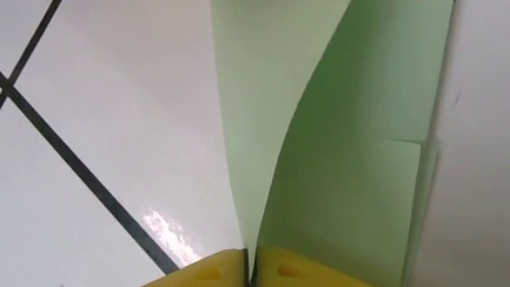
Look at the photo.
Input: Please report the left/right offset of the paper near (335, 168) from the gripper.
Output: It comes to 0.7 inches right.
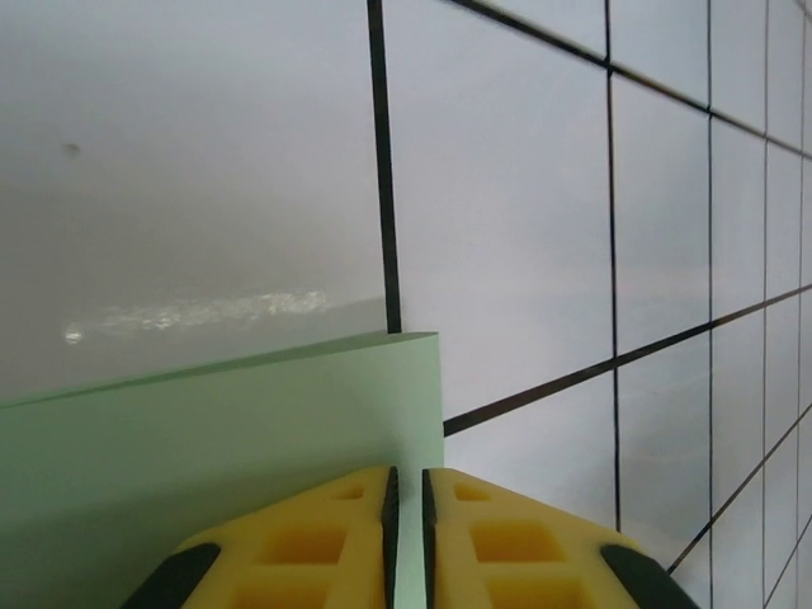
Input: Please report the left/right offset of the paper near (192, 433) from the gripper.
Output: It comes to 1.3 inches left.
